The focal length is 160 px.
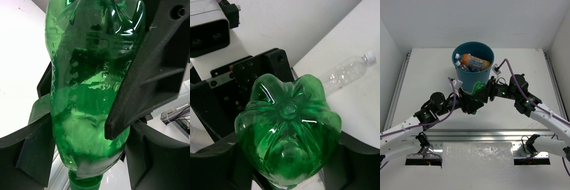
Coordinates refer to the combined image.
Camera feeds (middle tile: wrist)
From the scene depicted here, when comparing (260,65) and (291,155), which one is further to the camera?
(260,65)

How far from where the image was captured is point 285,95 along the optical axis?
95 millimetres

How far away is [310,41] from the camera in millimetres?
806

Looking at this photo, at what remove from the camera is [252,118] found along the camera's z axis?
3.50 inches

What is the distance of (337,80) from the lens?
518 millimetres

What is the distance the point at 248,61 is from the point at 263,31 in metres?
0.618

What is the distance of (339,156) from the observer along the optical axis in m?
0.084

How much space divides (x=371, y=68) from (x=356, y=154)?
1.537ft

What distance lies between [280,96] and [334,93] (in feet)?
1.458

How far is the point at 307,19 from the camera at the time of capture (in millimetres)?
732

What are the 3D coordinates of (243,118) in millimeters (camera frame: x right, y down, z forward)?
(-24, 14, 91)

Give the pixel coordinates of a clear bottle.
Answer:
(344, 73)

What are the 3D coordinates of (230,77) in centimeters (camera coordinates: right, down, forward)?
(-5.4, -1.7, 15.6)

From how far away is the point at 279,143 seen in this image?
0.081 metres

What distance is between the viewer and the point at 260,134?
0.278 feet

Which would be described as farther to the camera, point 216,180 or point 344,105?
point 344,105

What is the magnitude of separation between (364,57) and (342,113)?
0.196 metres

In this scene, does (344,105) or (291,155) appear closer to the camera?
(291,155)
